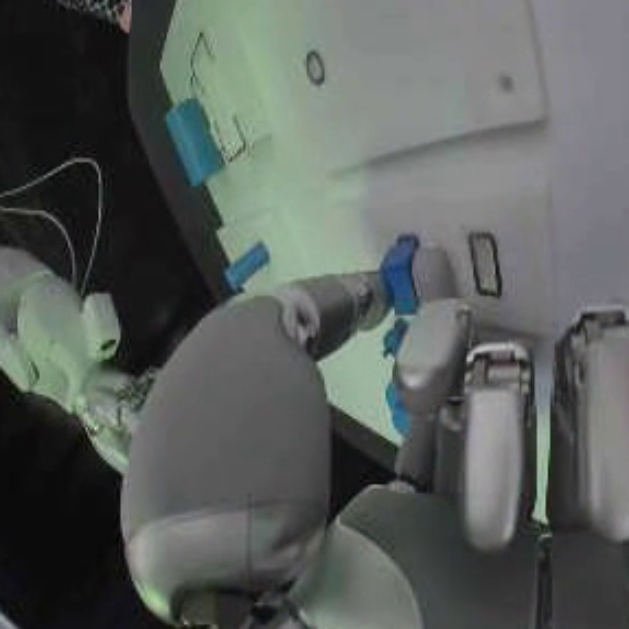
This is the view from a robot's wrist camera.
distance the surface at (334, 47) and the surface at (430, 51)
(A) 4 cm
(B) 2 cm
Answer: A
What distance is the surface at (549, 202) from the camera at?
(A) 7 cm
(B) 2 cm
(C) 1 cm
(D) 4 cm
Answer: A
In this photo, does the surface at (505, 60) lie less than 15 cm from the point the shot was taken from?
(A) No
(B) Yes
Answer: B
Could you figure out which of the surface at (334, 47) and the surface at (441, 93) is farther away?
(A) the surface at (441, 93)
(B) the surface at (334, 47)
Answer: B
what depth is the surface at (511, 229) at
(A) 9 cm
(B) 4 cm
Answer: A
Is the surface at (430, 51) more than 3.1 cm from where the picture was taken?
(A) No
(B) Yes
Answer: B
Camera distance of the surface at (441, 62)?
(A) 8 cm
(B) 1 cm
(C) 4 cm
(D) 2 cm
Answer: A
